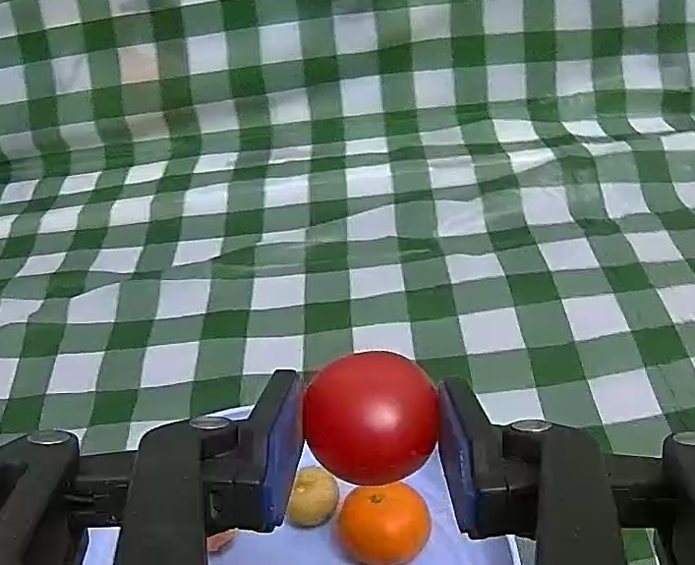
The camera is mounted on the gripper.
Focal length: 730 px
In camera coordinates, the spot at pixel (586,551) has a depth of 0.068 metres.
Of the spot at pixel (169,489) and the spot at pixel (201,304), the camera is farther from the spot at pixel (201,304).
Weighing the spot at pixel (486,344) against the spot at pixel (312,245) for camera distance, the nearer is the spot at pixel (486,344).
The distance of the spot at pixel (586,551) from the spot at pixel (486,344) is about 0.348 metres.
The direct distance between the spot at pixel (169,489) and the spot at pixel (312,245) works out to 0.421 metres.
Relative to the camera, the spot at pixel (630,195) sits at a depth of 0.505 metres.
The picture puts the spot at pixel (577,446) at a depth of 0.093 metres.
